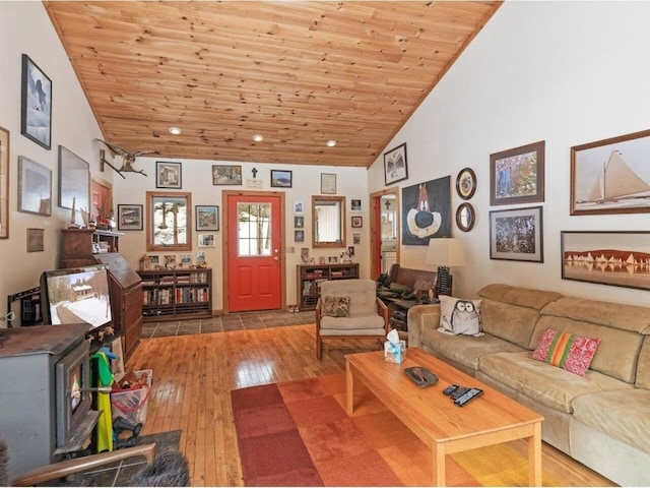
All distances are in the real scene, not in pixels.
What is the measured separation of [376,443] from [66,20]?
4.34m

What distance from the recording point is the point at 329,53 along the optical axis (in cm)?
379

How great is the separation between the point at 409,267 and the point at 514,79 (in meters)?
2.83

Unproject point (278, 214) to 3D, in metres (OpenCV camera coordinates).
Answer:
(-0.84, -0.55, 6.35)

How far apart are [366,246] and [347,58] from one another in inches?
143

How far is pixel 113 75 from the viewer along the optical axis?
3.83m

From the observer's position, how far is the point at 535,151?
10.6 ft

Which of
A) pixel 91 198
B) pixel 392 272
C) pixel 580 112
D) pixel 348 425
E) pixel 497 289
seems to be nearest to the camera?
pixel 348 425

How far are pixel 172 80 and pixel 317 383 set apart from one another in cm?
362

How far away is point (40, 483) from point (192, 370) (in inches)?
77.6

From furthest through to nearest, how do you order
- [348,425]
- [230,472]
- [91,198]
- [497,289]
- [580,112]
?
[91,198]
[497,289]
[580,112]
[348,425]
[230,472]

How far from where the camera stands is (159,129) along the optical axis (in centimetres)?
489

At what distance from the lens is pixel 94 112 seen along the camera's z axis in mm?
4371

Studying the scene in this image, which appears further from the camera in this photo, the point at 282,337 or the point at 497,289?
the point at 282,337

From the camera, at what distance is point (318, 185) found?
257 inches

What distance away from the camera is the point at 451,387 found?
6.58 ft

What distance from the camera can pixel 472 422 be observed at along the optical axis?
1.66m

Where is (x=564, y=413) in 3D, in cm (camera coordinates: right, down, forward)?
(137, 97, 200)

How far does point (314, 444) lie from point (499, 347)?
168 centimetres

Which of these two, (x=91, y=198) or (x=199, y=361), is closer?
(x=199, y=361)

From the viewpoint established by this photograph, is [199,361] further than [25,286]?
Yes

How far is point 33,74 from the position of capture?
2.74 m

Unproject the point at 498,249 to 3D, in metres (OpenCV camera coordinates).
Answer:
(1.84, 0.06, 3.71)
